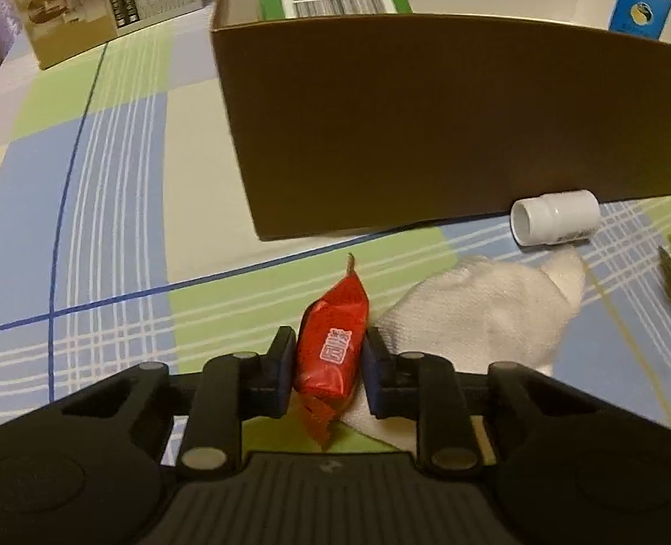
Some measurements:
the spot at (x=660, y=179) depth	22 centimeters
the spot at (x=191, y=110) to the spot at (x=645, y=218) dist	32 centimeters
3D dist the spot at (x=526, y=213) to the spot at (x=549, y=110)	6 centimeters
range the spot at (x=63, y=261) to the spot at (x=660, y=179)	37 centimeters
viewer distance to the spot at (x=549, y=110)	16 centimeters
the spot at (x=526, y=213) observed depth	20 centimeters
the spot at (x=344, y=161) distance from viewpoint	17 centimeters
